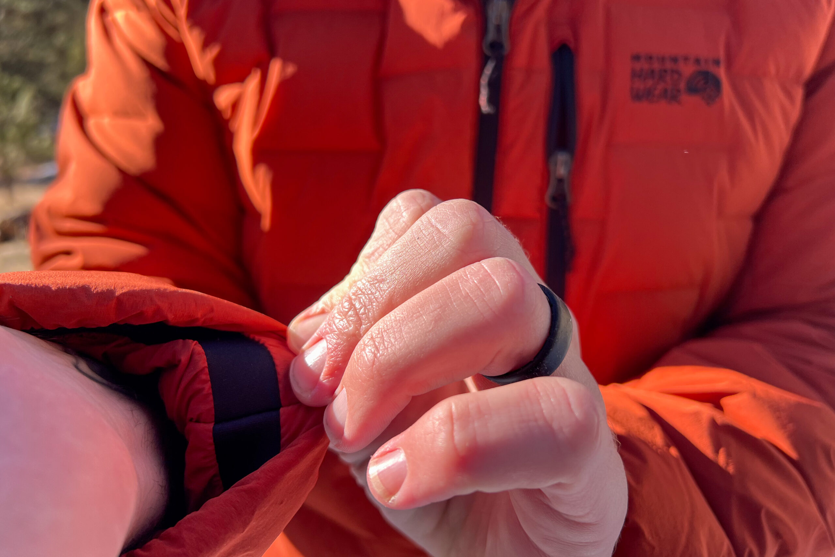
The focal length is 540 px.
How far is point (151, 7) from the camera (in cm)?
30.4
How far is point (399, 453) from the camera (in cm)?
16.3
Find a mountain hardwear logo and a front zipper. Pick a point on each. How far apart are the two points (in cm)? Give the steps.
Mountain hardwear logo: at (673, 78), depth ≈ 29.4 cm
Front zipper: at (560, 169), depth ≈ 29.0 cm
Difference across the image ≈ 8.0 cm
Depth difference = 29.4 − 29.0 = 0.4 cm
Straight-line distance = √(difference across the image² + depth difference²) = √(8.0² + 0.4²) = 8.0 cm
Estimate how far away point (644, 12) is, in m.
0.292
